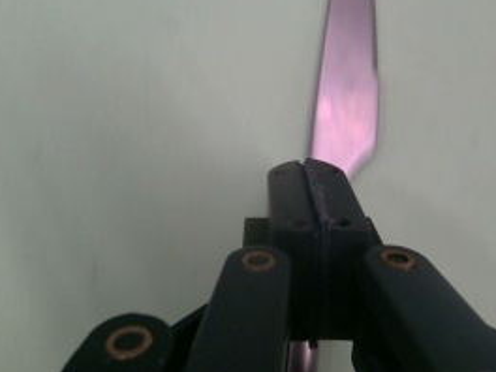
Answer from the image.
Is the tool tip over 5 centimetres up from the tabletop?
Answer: No.
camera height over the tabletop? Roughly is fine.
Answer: ~13 centimetres.
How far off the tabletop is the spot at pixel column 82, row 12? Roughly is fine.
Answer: ~0 centimetres.
